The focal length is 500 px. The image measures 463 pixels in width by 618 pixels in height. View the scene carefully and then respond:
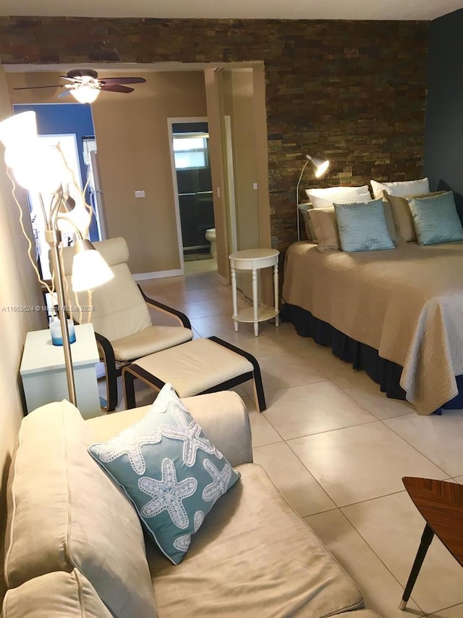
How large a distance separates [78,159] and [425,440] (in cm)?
769

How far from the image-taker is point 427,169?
4777 mm

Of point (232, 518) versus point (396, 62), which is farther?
point (396, 62)

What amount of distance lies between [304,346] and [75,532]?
126 inches

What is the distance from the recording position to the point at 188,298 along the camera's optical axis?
18.7ft

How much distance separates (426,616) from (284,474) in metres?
0.91

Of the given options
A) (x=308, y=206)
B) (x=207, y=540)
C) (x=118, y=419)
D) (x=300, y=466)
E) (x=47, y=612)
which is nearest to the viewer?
(x=47, y=612)

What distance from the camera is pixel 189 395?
2.64 m

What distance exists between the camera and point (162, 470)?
147cm

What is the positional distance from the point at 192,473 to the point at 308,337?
2923 mm

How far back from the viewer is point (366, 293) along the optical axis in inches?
134

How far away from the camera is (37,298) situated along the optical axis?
3893 mm

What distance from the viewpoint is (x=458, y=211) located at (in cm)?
443

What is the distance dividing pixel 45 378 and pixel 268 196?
9.32ft

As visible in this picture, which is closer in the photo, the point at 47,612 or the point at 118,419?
the point at 47,612

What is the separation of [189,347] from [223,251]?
10.2 feet

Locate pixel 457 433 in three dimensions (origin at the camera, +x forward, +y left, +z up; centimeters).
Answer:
(271, -123, -67)

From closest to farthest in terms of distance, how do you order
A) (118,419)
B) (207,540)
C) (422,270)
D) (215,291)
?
1. (207,540)
2. (118,419)
3. (422,270)
4. (215,291)

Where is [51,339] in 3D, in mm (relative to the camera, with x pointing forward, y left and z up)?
(2523, 910, -153)

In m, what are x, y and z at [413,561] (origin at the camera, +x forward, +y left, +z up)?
(1.89, -0.69, -0.95)

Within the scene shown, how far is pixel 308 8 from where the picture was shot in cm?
380

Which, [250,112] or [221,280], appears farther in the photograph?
[221,280]

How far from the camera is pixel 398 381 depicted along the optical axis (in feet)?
10.2
